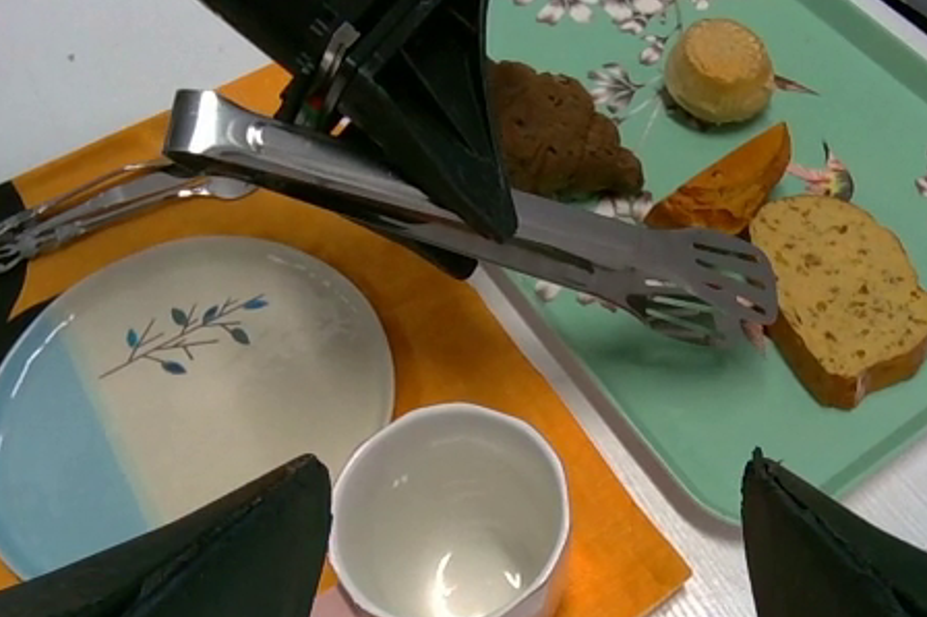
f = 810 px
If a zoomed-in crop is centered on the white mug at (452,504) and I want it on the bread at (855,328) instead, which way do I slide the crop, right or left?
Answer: right
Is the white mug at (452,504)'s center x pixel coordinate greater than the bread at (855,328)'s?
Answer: no
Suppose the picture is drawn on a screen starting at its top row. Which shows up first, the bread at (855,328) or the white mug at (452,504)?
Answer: the bread
